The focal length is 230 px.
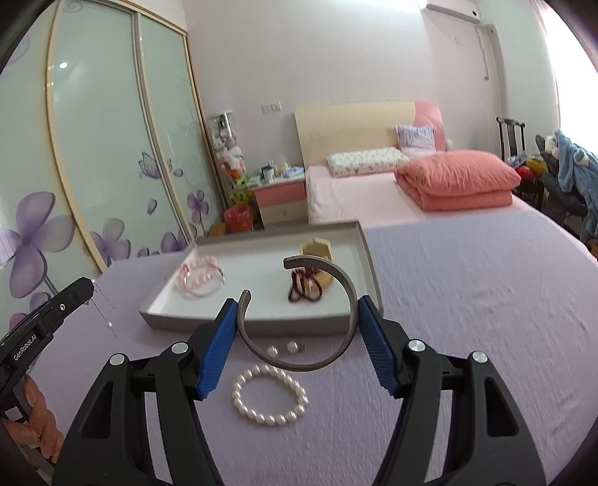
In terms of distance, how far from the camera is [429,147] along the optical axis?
68.38 inches

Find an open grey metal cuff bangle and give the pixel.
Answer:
[299, 318]

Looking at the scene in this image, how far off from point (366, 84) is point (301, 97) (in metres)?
0.631

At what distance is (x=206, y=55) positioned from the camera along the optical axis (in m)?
1.528

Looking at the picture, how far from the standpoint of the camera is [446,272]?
0.884 ft

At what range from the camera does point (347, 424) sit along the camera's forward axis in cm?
14.3

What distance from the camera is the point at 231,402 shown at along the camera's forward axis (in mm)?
176

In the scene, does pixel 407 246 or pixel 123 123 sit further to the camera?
pixel 123 123

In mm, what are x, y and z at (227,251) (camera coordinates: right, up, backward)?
(-132, -17, -416)

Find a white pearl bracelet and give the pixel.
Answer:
[270, 396]

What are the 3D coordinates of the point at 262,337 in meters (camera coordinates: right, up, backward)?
(-0.041, -0.107, -0.242)

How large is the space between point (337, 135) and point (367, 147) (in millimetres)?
301

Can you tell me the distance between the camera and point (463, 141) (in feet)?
6.112

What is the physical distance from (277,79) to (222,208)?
1371 mm

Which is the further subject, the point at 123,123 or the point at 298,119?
the point at 298,119

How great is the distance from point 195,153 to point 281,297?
74.28 inches

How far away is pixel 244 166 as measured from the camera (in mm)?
1999

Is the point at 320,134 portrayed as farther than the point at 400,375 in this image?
Yes

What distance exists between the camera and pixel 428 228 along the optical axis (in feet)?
1.222

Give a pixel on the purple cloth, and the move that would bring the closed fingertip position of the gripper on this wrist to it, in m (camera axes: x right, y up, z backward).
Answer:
(467,299), offset (0.206, -0.033, -0.091)
